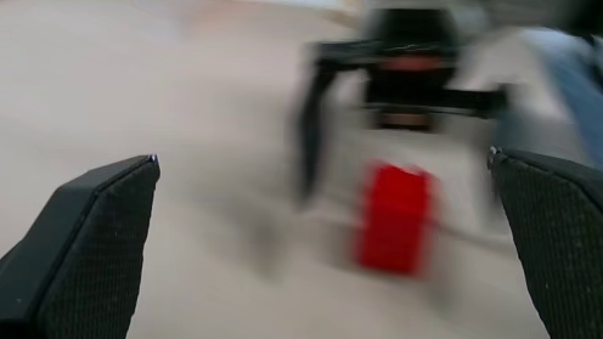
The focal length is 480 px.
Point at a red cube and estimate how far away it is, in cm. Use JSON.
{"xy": [395, 218], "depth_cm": 20.6}
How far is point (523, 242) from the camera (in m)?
0.089
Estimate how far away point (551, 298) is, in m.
0.080
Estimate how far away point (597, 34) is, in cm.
27.7
